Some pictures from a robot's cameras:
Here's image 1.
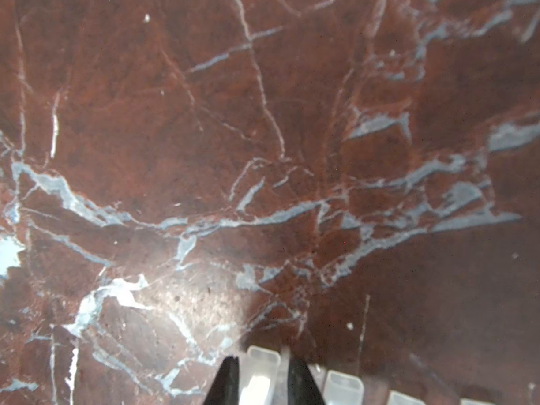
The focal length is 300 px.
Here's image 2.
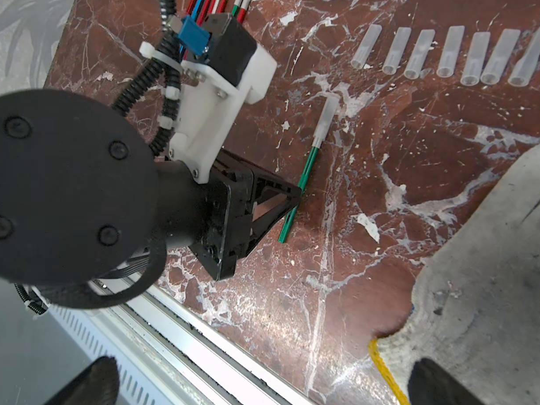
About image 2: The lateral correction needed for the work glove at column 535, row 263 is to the right.
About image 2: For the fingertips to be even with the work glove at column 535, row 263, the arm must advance 10 centimeters.
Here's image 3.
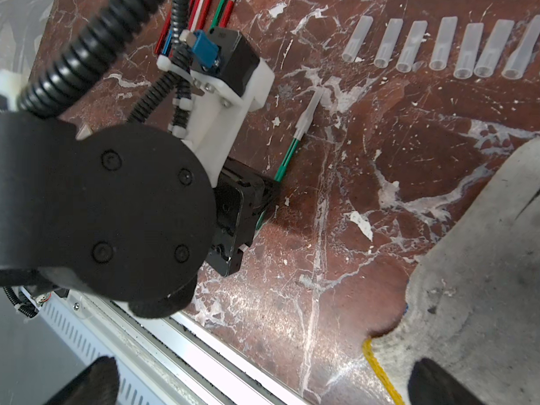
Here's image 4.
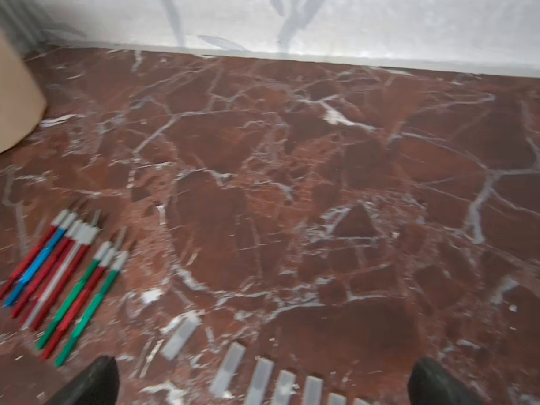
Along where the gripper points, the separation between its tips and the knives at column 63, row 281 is 19 centimeters.
